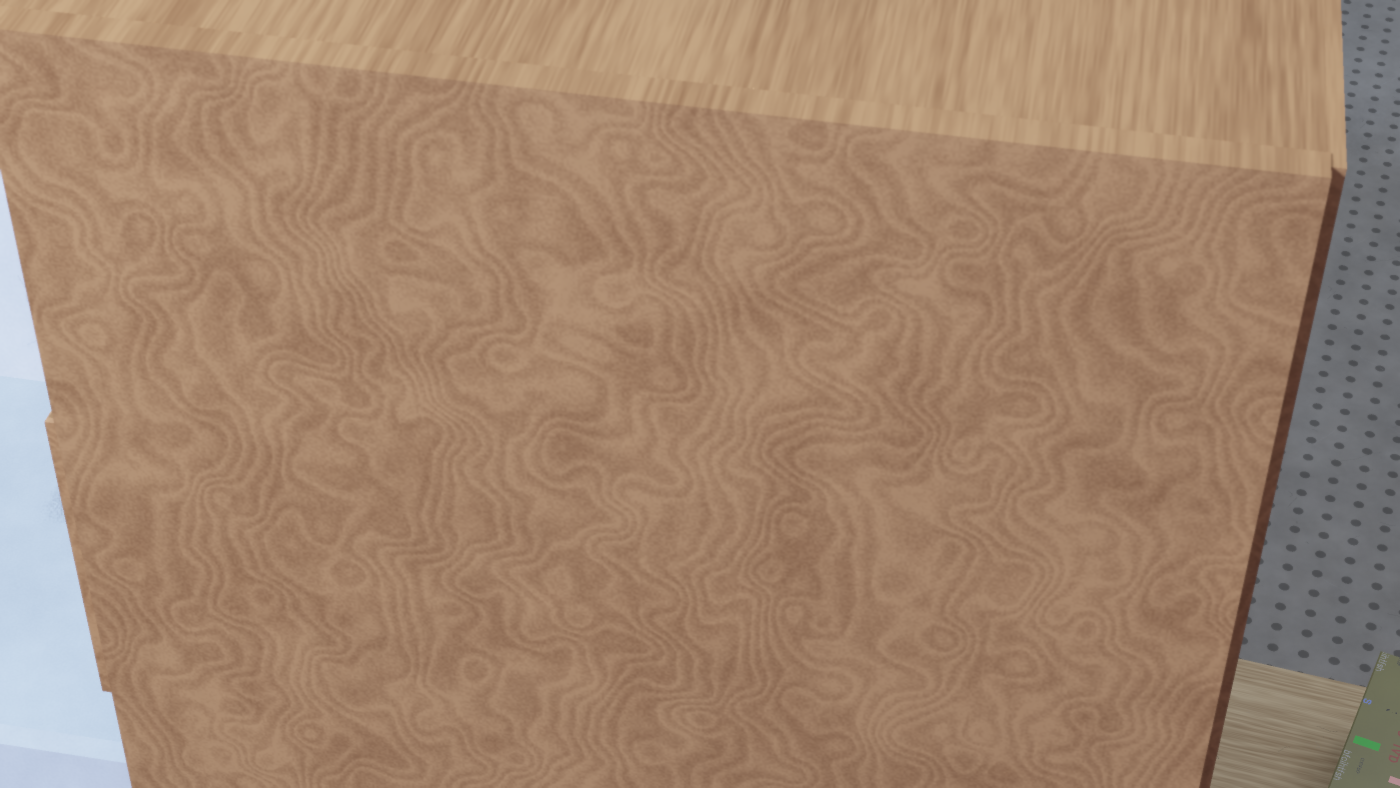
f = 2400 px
<question>Out of the point at (192, 57) and the point at (527, 678), which is closer in?</question>
<answer>the point at (192, 57)</answer>
<question>What's the distance to the point at (91, 409) from the camera position?</question>
<answer>63.5 cm</answer>
<question>Is it the case that the point at (422, 382) lies farther from the camera than the point at (1286, 502)?</question>
<answer>no</answer>
